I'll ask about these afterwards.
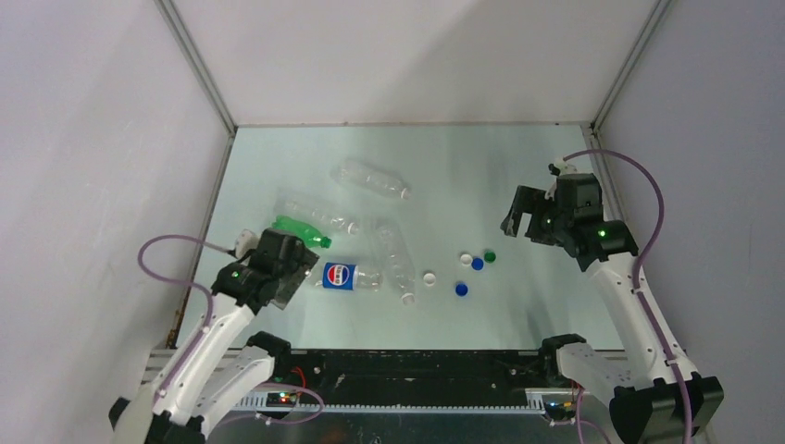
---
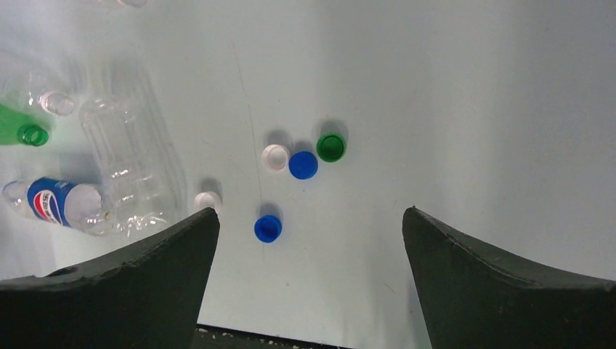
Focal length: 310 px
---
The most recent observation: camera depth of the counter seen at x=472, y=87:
0.285 metres
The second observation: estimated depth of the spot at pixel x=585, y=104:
0.261 metres
